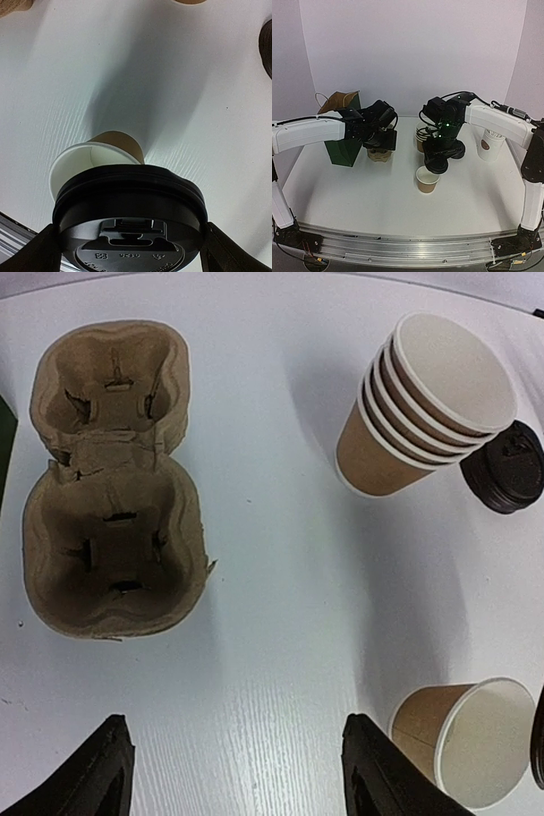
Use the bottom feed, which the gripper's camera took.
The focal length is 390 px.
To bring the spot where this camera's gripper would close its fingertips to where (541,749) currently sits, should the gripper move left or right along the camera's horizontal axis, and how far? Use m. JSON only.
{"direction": "right", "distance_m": 0.139}

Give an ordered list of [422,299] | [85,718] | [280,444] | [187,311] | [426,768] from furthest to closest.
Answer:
[422,299]
[187,311]
[280,444]
[85,718]
[426,768]

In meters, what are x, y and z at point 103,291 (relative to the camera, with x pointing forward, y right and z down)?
(0.330, -0.179, -0.277)

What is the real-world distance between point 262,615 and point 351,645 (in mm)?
73

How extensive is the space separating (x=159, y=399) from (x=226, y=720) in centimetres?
22.8

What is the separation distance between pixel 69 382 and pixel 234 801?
1.066 ft

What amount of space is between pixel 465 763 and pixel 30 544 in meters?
0.332

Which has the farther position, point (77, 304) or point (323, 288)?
point (323, 288)

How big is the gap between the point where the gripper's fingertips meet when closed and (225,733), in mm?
180

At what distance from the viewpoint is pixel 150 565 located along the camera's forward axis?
0.237 m

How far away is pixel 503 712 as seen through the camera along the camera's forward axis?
0.224m

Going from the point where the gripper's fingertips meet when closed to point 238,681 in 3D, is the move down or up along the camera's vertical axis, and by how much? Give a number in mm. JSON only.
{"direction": "down", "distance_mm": 47}

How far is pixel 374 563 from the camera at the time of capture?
0.998 ft

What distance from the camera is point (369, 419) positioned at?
23.0 centimetres

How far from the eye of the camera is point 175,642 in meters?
0.262

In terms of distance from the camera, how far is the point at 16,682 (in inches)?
9.05

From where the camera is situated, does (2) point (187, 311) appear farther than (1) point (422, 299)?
No

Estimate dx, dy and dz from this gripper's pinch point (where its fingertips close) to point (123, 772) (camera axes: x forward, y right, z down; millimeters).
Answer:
(-6, -31, 12)

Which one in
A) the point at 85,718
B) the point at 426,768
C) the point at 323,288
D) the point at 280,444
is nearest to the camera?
the point at 426,768

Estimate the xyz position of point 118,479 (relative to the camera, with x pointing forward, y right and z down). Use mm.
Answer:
(214, -91, -38)

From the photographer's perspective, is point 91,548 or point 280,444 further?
point 280,444

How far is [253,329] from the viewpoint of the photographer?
0.345 meters

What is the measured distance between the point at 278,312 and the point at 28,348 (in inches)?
10.35

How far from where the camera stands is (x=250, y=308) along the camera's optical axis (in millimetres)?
353

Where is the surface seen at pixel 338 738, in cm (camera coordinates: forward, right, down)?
(26.4, 5.2, 14.6)

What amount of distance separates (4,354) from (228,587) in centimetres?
32.9

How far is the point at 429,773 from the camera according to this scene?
189 mm
